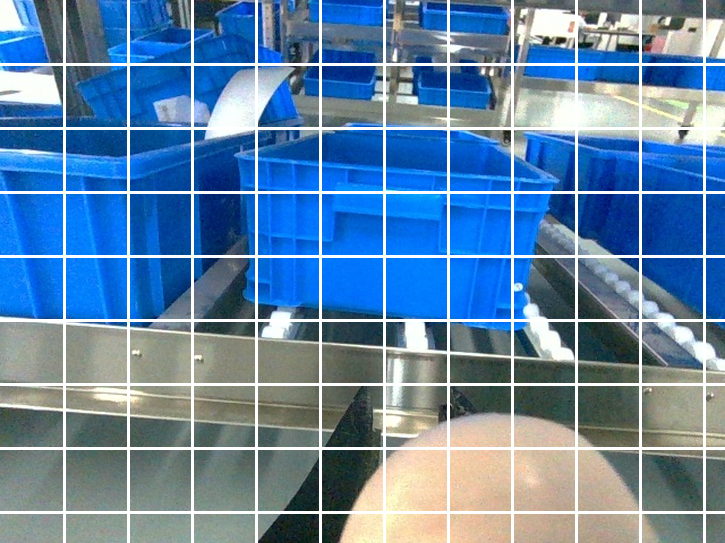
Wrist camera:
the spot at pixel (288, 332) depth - 0.48m
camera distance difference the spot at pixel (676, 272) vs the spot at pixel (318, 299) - 0.13m
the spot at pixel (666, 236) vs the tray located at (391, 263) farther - The spot at pixel (666, 236)
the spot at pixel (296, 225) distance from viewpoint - 0.46m
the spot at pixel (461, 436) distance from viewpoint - 0.08m
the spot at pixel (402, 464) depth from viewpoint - 0.08m
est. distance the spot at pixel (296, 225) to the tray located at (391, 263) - 0.10m
